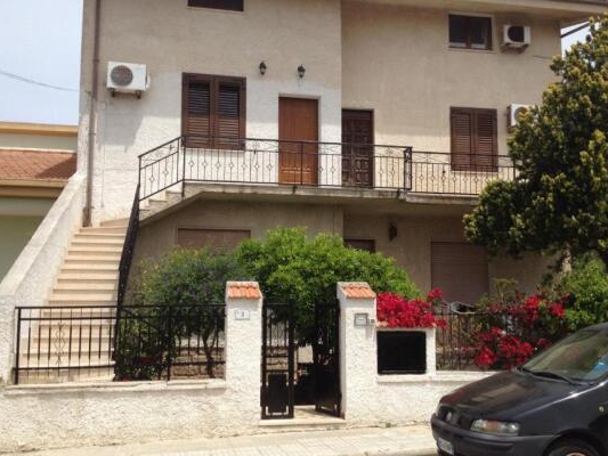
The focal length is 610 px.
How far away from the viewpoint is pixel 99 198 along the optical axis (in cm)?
1297

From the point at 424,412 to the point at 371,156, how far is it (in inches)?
280

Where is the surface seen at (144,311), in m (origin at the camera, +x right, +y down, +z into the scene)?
(-2.20, 1.16, 8.48)

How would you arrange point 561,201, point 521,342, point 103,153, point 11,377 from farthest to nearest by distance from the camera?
1. point 103,153
2. point 561,201
3. point 521,342
4. point 11,377

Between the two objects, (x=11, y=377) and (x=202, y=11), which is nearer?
(x=11, y=377)

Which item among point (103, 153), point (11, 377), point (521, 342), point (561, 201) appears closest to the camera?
point (11, 377)

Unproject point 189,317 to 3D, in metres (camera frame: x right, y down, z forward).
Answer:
(-1.48, 1.16, 7.96)

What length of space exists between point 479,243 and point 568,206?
1.95 metres

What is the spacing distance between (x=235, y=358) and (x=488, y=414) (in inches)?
128

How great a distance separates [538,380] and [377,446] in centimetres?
206

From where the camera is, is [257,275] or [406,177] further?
[406,177]

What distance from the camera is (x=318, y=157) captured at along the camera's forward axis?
1398 cm

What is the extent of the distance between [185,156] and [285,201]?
2.31 m

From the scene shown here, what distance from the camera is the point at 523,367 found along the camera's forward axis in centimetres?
653

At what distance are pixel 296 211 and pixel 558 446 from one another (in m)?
8.94

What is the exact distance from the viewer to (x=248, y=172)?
13.5 metres

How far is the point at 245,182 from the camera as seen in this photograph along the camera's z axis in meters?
12.3

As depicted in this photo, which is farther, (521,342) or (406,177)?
(406,177)

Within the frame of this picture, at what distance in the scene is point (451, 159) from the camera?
49.6 feet

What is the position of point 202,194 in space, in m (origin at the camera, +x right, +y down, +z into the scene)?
(-2.06, -0.68, 12.46)

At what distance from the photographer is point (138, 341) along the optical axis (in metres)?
8.01

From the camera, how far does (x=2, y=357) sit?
6.95 metres

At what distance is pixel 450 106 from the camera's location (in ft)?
50.4
